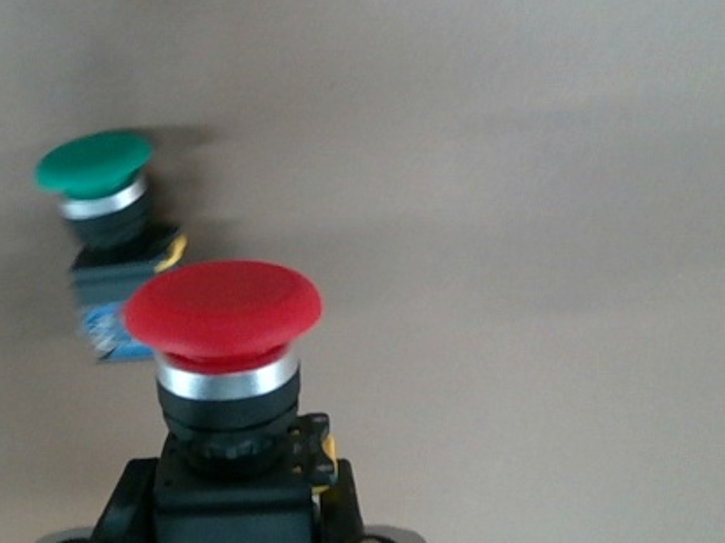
Find the true width of the red button near (218,317). [meters] 0.039 meters
Grasp planning: width of the green button near (97,165), in meters? 0.038 meters
Okay, the green button near (97,165) versus the red button near (218,317): which one's closer to the camera? the red button
What distance separates the green button near (97,165) from the red button near (218,317), in meters? 0.112 meters
